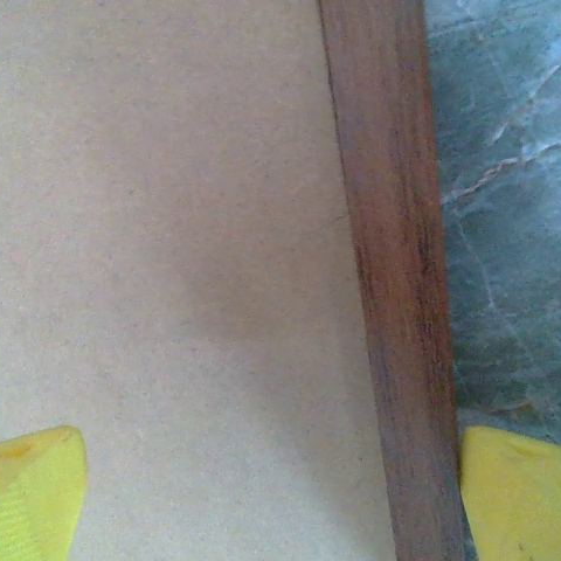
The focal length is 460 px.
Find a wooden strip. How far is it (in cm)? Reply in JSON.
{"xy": [376, 53], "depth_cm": 8.3}
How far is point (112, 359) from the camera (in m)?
0.131
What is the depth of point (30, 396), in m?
0.147
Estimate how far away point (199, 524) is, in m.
0.140
